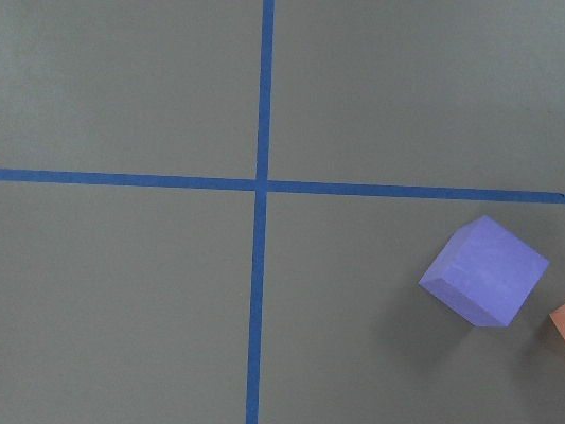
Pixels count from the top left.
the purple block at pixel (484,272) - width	7.1 cm
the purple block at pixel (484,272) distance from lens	36.0 cm
